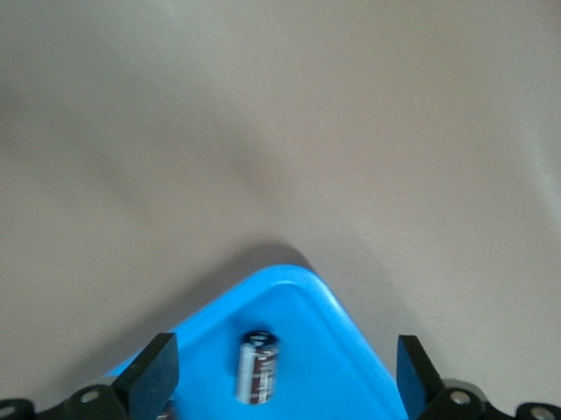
Input: how far till the fingertips are even with the capacitor at pixel (260, 344)
A) 11.7 cm B) 23.3 cm C) 46.1 cm D) 91.3 cm
Output: A)
Input: So is the capacitor at pixel (260, 344) left of the fingers, or right of them?
A) left B) right
Output: A)
